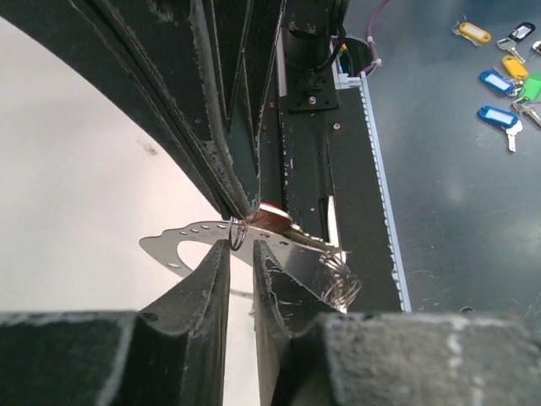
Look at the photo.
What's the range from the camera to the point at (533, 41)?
57.4 centimeters
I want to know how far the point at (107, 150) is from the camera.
51.5 centimeters
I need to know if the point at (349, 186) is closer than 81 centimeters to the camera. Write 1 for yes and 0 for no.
1
